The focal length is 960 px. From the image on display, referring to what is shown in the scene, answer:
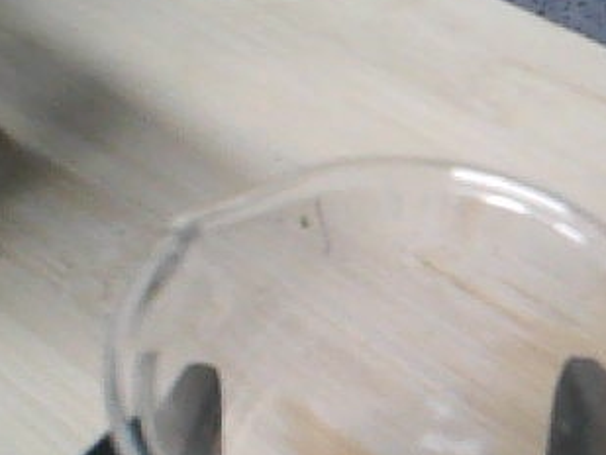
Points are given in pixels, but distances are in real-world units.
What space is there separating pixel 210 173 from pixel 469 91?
2.28 inches

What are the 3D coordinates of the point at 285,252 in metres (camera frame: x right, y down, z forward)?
(-0.002, 0.003, 0.103)

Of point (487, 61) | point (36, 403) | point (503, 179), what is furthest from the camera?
point (487, 61)

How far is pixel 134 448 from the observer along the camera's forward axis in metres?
0.09

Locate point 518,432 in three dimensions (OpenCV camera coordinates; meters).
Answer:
(0.028, 0.026, 0.124)

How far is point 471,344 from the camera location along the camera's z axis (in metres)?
0.12

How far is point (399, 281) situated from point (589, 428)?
2.6 cm

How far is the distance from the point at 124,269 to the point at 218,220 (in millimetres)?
85

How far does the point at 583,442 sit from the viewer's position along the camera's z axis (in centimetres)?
10.4

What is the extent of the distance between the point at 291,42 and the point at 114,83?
3.9 cm

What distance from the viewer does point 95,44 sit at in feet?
0.72

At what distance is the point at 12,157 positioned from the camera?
0.20 metres

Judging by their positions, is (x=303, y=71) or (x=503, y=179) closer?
(x=503, y=179)

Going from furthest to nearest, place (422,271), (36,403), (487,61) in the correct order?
(487,61) → (36,403) → (422,271)

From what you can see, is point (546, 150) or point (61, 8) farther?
point (61, 8)

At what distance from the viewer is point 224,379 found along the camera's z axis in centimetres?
11.1

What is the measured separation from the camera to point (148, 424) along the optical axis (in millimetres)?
96

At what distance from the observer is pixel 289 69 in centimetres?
21.0

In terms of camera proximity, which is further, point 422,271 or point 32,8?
point 32,8

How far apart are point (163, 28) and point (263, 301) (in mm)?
128

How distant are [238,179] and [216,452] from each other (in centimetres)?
8.3

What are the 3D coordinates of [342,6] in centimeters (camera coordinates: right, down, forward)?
(0.9, -5.2, 22.2)

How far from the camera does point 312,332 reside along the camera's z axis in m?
0.12
